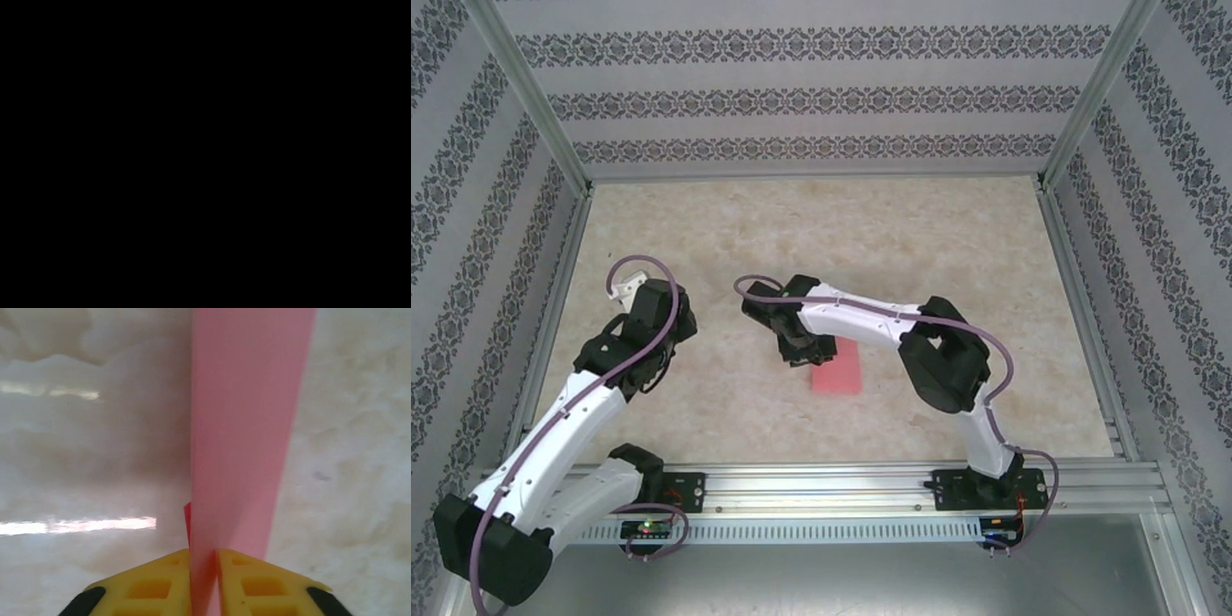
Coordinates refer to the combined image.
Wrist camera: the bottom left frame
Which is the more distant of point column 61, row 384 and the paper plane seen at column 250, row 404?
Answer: paper plane seen at column 250, row 404
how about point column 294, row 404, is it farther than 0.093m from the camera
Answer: yep
